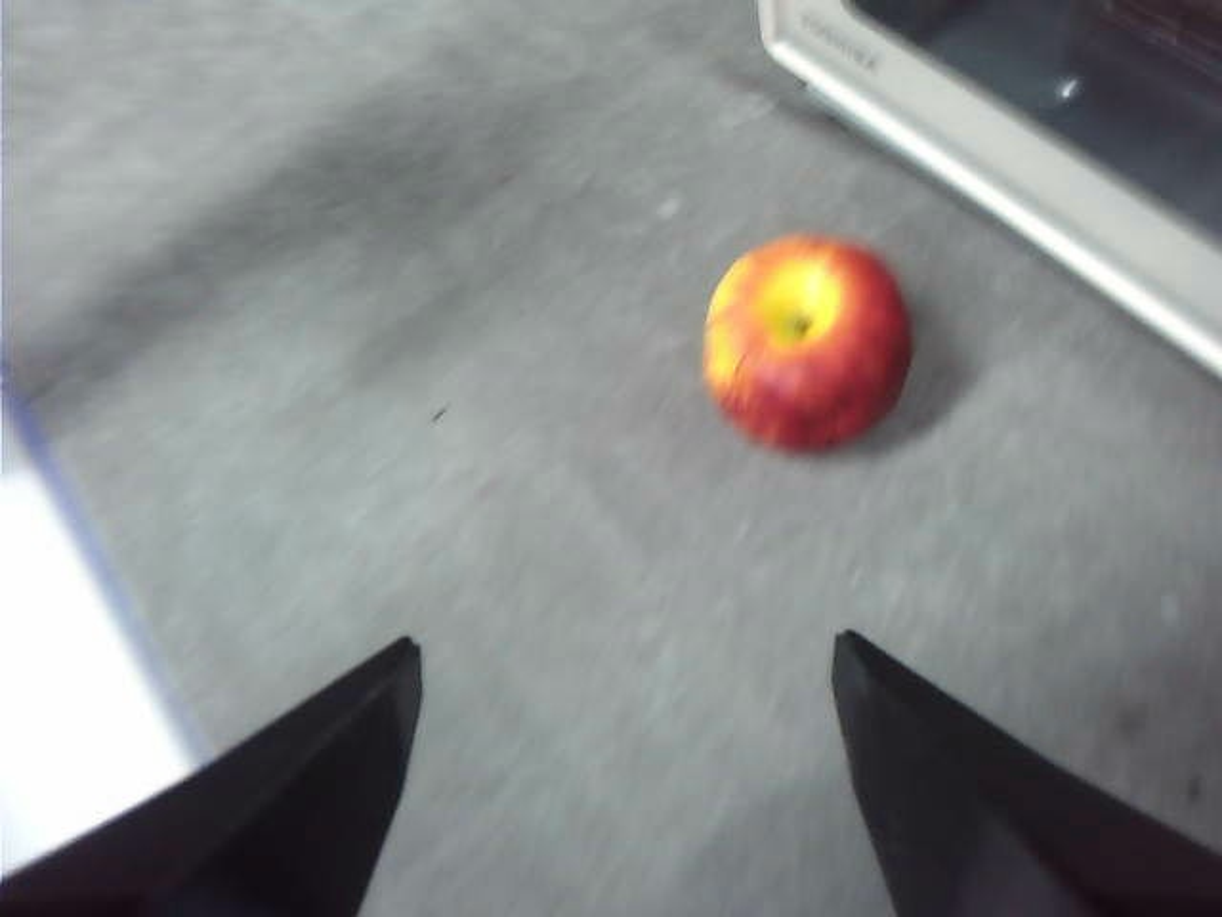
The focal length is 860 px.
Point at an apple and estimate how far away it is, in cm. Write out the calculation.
Position in the image: (808, 335)
Endpoints: (807, 235), (807, 449)
Size in pixels = 449 − 235 = 214 px
True size ≈ 7.3 cm
Depth = focal length × true size ÷ size in pixels = 860 × 7.3 ÷ 214 = 29.3 cm
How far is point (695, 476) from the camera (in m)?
0.336
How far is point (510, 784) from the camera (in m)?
0.308
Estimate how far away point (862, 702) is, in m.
0.108
